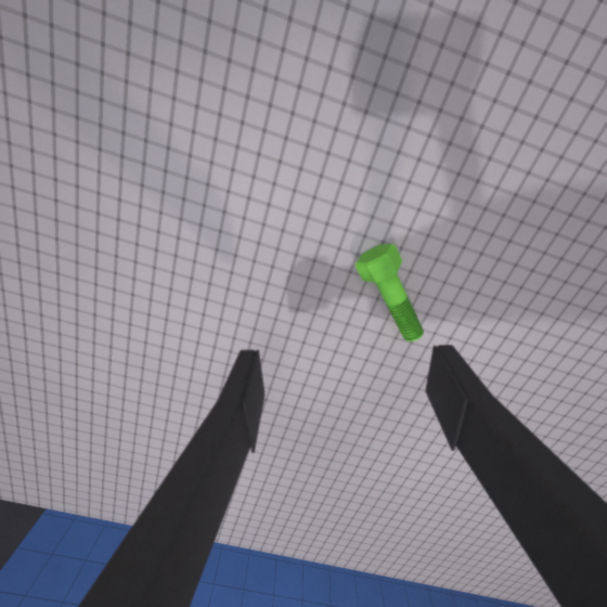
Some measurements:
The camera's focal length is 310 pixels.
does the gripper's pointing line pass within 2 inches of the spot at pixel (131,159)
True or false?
false
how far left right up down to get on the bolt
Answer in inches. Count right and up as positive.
[1.0, 0.5]
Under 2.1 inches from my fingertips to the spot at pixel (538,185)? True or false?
false
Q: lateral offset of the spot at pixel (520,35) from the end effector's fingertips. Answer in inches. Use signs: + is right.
2.7
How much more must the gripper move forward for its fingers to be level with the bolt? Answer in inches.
1.8
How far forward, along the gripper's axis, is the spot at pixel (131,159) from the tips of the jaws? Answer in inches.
2.5
